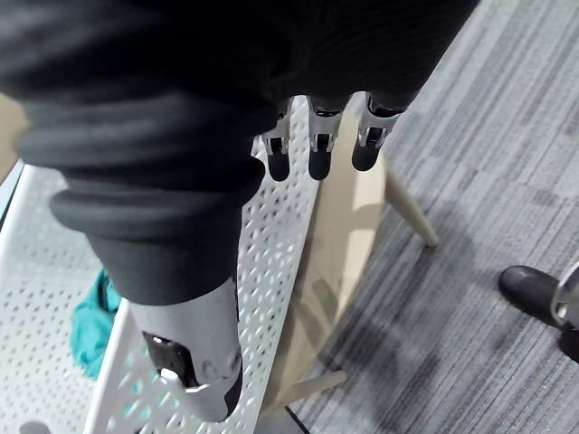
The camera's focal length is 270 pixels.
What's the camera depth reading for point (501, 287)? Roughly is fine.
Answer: Approximately 47 centimetres.
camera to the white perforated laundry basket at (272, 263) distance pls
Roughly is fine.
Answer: Approximately 18 centimetres.
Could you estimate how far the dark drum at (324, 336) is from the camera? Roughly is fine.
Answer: I can't see the dark drum here.
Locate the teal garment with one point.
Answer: (95, 325)
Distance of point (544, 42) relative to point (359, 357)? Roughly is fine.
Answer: Approximately 72 centimetres.
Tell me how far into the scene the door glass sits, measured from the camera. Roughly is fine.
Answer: I'd need a view that shows the door glass, and this one doesn't.
